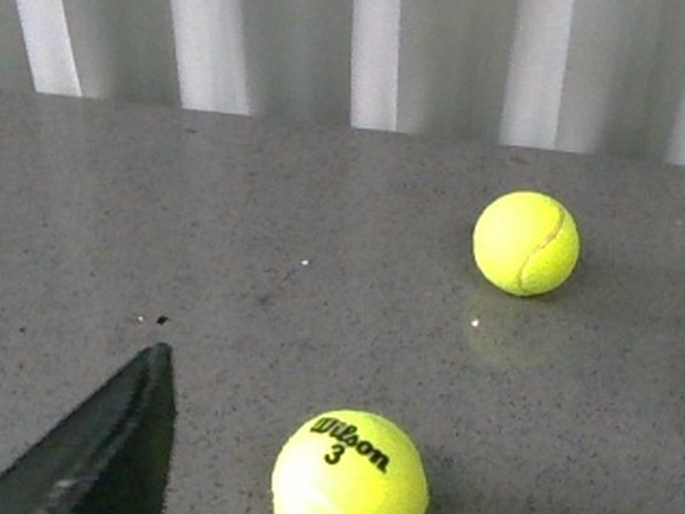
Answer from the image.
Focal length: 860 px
<question>Estimate the true distance between the point at (48, 401) and the point at (148, 407). (Unit: millimeters)</question>
<answer>Close to 410 mm.</answer>
<question>camera to the point at (375, 148) distance pls
(Unit: millimeters)</question>
<answer>726 mm.</answer>
<question>Not the pixel distance, the real one: how far is the point at (617, 133) from the point at (602, 390)? (Unit: millimeters)</question>
<answer>Just about 302 mm.</answer>
<question>Depth reading at the point at (617, 133)? (Unit: millimeters)</question>
<answer>It's 716 mm away.</answer>
<question>how far between the point at (457, 215) and the point at (375, 148)
(Unit: millimeters)</question>
<answer>About 120 mm, straight-line.</answer>
<question>From where this photo was taken, how far away is the point at (48, 401)? (Unit: millimeters)</question>
<answer>Estimated at 472 mm.</answer>
<question>The point at (457, 215) or the point at (602, 390): which one is farther away from the camera?</question>
<answer>The point at (457, 215), by depth.</answer>
<question>closer to camera: the point at (215, 414) or the point at (148, 407)?</question>
<answer>The point at (148, 407) sits closer.</answer>
